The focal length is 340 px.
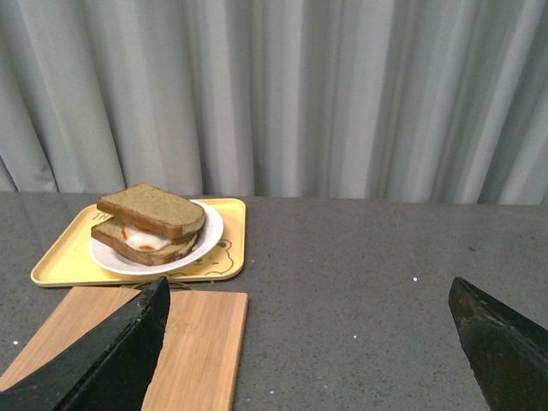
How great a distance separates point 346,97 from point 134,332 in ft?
2.08

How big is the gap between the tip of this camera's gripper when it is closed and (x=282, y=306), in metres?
0.37

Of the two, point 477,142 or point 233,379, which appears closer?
point 233,379

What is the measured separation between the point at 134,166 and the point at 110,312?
36.8cm

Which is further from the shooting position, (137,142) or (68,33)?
(137,142)

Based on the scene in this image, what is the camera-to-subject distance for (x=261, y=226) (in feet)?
2.04

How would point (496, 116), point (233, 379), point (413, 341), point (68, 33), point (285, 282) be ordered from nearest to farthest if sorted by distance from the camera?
1. point (233, 379)
2. point (413, 341)
3. point (285, 282)
4. point (68, 33)
5. point (496, 116)

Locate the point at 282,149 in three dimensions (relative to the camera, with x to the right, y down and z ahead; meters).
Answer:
(0.017, -0.123, 0.693)

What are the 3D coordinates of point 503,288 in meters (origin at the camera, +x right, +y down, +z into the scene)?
(0.326, 0.112, 0.481)

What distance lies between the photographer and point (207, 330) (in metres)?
0.39

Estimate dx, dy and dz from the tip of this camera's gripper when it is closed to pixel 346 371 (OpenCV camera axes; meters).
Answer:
(0.070, 0.154, 0.269)

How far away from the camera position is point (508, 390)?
0.08 metres

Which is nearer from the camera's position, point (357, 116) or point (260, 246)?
point (260, 246)

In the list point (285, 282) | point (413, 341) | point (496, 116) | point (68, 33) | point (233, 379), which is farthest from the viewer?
point (496, 116)

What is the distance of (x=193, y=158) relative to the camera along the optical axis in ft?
2.31

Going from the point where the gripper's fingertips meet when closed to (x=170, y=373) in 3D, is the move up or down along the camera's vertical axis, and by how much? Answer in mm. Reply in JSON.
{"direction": "down", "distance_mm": 143}

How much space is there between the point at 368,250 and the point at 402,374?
22.0 centimetres

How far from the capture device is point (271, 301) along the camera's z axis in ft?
1.50

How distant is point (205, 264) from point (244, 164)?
0.833 feet

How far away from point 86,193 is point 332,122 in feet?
1.78

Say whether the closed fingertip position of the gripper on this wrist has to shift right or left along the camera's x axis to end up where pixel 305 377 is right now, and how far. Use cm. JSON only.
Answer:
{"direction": "right", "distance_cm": 2.5}

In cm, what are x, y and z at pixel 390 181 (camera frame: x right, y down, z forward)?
(24.9, -6.0, 73.5)

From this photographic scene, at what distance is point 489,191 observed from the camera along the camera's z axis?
71.4 cm

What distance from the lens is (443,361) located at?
1.244 ft

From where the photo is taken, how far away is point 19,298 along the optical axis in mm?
468

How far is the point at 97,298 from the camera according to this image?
447 mm

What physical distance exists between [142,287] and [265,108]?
40.1 cm
